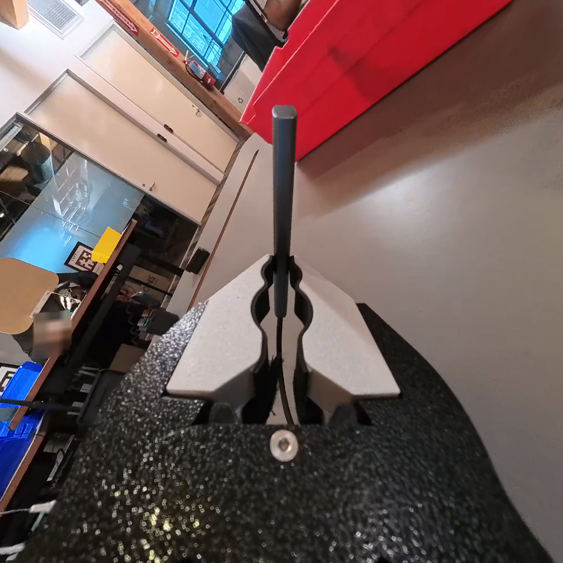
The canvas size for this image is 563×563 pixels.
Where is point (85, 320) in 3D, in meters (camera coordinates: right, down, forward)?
(-1.146, 0.231, 1.382)

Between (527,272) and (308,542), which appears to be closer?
(308,542)

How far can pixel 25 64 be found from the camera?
9.539 ft

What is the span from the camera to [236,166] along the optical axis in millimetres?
721

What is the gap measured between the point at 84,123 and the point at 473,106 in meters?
4.698

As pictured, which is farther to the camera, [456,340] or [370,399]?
[456,340]

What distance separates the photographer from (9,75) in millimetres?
2811

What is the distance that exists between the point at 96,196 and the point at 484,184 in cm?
430.5

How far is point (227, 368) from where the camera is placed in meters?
0.070

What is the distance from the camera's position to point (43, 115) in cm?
300.6

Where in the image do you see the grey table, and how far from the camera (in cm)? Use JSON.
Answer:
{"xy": [426, 259], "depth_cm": 15.7}

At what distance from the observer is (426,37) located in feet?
0.740

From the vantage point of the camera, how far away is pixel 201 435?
0.051 meters

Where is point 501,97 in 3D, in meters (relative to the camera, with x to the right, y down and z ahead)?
(0.157, -0.132, 0.169)

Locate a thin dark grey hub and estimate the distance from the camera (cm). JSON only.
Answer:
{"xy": [283, 195], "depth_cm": 10.8}

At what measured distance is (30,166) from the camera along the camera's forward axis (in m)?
2.901

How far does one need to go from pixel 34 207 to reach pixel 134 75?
260.0 cm

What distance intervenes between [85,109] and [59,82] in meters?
0.362

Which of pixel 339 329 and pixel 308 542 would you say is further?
pixel 339 329
